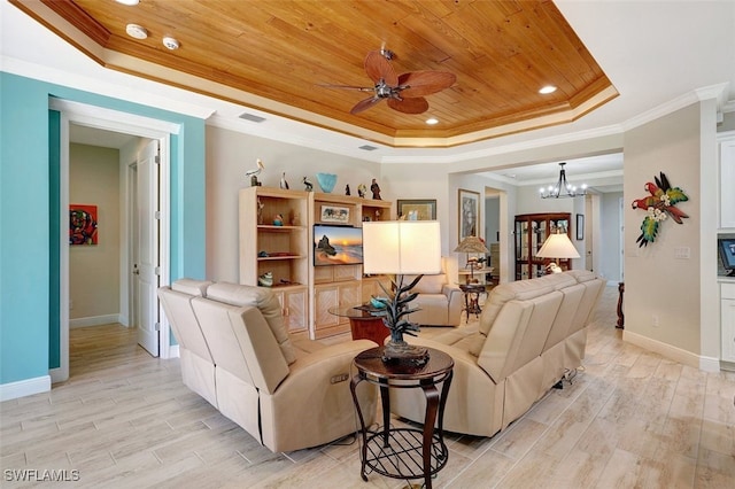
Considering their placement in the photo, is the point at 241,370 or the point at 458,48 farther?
the point at 458,48

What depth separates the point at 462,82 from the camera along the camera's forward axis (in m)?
3.78

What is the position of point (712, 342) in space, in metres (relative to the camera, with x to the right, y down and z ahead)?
(3.34, 0.95, 3.49)

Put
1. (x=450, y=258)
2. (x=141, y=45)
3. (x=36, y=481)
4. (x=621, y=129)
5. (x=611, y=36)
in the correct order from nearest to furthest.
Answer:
(x=36, y=481) → (x=611, y=36) → (x=141, y=45) → (x=621, y=129) → (x=450, y=258)

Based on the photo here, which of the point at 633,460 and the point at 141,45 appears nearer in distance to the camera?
the point at 633,460

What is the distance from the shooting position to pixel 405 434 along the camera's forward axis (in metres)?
2.38

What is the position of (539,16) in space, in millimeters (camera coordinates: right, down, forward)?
(1243, -1650, 2609)

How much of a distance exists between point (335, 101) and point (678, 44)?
3.18 metres

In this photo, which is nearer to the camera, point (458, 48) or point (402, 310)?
point (402, 310)

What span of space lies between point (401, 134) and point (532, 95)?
1.97 metres

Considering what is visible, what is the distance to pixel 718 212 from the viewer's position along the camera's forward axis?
3648 mm

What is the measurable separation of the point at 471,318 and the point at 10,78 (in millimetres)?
6071

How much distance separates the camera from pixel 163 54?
3.22m

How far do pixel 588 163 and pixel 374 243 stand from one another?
22.6 feet

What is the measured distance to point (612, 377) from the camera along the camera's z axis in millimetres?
3318

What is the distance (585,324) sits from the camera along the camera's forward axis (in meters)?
3.36

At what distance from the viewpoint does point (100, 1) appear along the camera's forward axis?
8.25ft

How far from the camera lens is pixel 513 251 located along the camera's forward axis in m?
8.80

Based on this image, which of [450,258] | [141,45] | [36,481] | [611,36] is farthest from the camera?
[450,258]

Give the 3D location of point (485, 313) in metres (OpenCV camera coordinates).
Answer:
(0.73, 0.43, 2.25)

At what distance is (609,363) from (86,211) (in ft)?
23.4

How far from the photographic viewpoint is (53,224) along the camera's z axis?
3.19m

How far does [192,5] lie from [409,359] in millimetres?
2790
